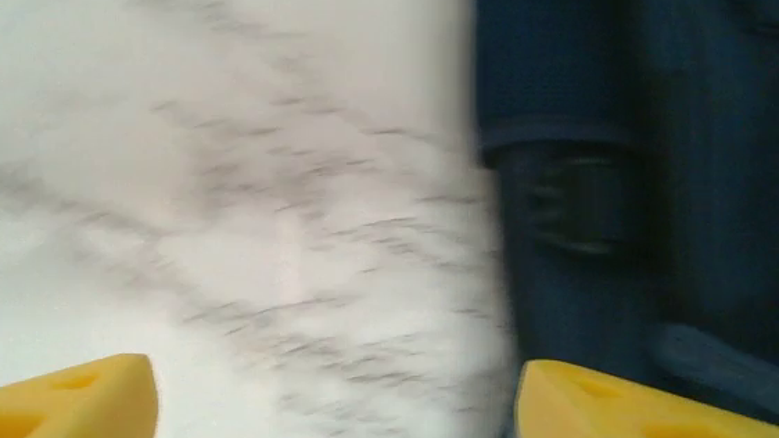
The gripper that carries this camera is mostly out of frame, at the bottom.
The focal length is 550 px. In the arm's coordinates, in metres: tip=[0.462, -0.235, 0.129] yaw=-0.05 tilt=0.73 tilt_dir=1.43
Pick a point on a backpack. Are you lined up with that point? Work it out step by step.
Backpack: at (641, 164)
Where the gripper would land if lowered vertically: (316, 394)
Offset right in the picture ≈ 0.098 m
Offset up in the picture ≈ 0.070 m
Picture right, in the arm's axes = (cos(yaw), sin(yaw)) = (cos(-0.05), sin(-0.05)) = (0.999, -0.050)
Picture up, in the arm's axes = (-sin(yaw), cos(yaw)) = (0.050, 0.999)
Move = offset right * picture right + offset up * picture up = 0.098 * (0.999, -0.050) + 0.070 * (0.050, 0.999) = (0.101, 0.065) m
Goal = tip + move = (0.462, -0.235) + (0.101, 0.065) = (0.563, -0.170) m
Length of the move = sqrt(0.101^2 + 0.065^2) = 0.120 m
Lined up (within 0.02 m)? 0.120 >= 0.02, so no
